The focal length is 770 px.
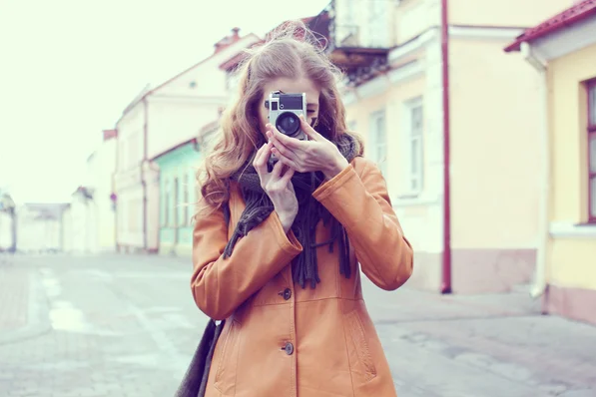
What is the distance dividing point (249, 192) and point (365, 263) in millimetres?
375

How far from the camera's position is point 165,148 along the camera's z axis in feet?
128

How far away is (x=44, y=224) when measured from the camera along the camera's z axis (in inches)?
3078

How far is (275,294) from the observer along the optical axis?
1881 mm

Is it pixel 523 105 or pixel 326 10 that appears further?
pixel 326 10

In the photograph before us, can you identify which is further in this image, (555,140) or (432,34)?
(432,34)

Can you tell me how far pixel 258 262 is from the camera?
184cm

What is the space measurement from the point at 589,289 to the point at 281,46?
844cm

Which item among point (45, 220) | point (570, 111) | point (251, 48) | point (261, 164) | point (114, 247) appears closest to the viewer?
point (261, 164)

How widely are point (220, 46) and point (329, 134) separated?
124ft

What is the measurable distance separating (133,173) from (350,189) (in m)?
42.8

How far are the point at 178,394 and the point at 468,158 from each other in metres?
12.0

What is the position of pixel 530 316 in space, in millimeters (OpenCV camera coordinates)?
(3079, 1566, 10221)

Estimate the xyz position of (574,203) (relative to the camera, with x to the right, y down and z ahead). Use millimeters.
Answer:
(3541, 70, 9885)

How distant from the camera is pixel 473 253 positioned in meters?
13.4

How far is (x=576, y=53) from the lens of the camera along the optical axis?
9.85m

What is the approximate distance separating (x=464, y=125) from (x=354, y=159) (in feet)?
39.1

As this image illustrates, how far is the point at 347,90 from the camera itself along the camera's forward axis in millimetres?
17329

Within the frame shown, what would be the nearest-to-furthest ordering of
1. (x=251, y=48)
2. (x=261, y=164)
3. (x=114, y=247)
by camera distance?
1. (x=261, y=164)
2. (x=251, y=48)
3. (x=114, y=247)

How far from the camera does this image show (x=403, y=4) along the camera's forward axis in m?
15.0

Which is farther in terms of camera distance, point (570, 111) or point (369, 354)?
point (570, 111)

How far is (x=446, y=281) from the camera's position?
1325 cm

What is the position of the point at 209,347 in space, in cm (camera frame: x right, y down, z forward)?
(-24, 40, 209)
